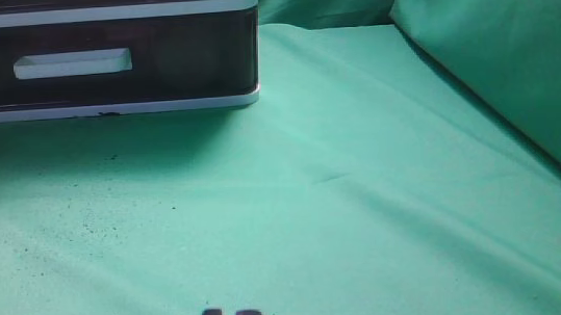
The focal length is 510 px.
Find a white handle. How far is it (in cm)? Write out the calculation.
Position in the image: (106, 60)
Edges: (13, 68), (130, 59)
Span in the image = √((130 − 13)² + (68 − 59)²) = 117 px
True span ≈ 9.9 cm
Distance from the camera = focal length × true span / span in the image = 510 × 9.9 / 117 = 43.2 cm
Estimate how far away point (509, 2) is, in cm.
40.5
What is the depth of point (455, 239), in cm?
32.8
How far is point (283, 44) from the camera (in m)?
0.600
